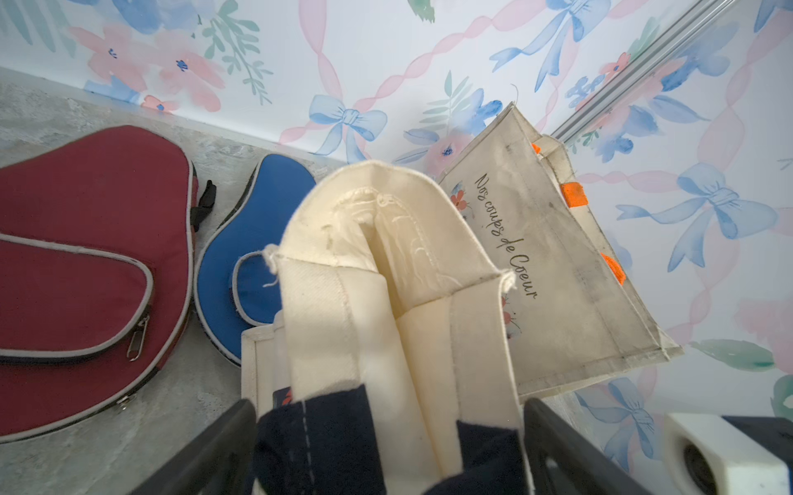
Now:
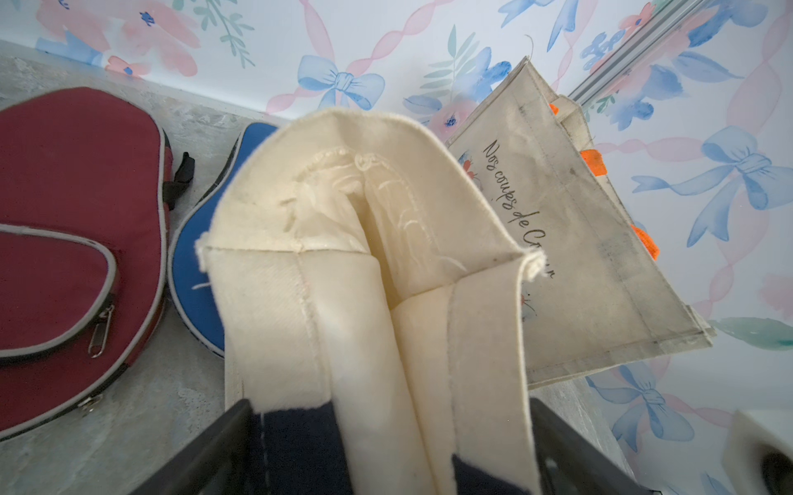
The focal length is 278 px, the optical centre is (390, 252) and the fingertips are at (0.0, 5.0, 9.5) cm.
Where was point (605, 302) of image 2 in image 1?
[580, 321]
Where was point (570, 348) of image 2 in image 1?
[551, 363]
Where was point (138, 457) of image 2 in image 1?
[162, 453]
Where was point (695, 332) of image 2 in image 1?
[654, 348]
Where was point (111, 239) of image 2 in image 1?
[149, 258]
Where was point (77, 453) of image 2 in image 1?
[111, 447]
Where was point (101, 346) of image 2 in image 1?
[138, 351]
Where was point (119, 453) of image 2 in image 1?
[146, 448]
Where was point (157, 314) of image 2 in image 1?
[183, 325]
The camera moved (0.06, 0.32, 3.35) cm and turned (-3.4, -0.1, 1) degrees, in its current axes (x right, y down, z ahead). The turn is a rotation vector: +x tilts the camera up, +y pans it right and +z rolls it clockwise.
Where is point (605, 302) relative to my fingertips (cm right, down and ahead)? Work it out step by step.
In image 1: (580, 321)
Lens distortion: small
Corrected for the turn = (580, 321) rotated by (3.4, 0.1, -1) degrees = (579, 301)
Shift in x = 579 - 605 = -26 px
Pixels from centre = 579 - 390 = 189 px
Depth = (focal length · move right - pixels from centre · move ahead) / shift = (278 · 0.06 - 189 · 3.35) / (-26) = (16.68 - 633.15) / (-26) = -616.47 / (-26) = 23.7 cm
Right of the camera ≈ 18.4 cm
Down from the camera ≈ 4.0 cm
Offset = (right, down, depth) - fingertips = (18.4, 4.0, 23.7) - (0.0, 5.0, 9.5) = (18.4, -1.0, 14.2) cm
If I closed now, would that point be between the fingertips? no
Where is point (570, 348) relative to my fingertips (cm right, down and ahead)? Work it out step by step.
In image 1: (551, 363)
Lens distortion: small
Corrected for the turn = (551, 363) rotated by (3.4, 0.1, -1) degrees = (550, 342)
Shift in x = 550 - 570 = -20 px
Pixels from centre = 550 - 390 = 160 px
Depth = (focal length · move right - pixels from centre · move ahead) / shift = (278 · 0.06 - 160 · 3.35) / (-20) = (16.68 - 536) / (-20) = -519.32 / (-20) = 26.0 cm
Right of the camera ≈ 16.9 cm
Down from the camera ≈ 8.4 cm
Offset = (right, down, depth) - fingertips = (16.9, 8.4, 26.0) - (0.0, 5.0, 9.5) = (16.9, 3.4, 16.5) cm
If I closed now, would that point be between the fingertips? no
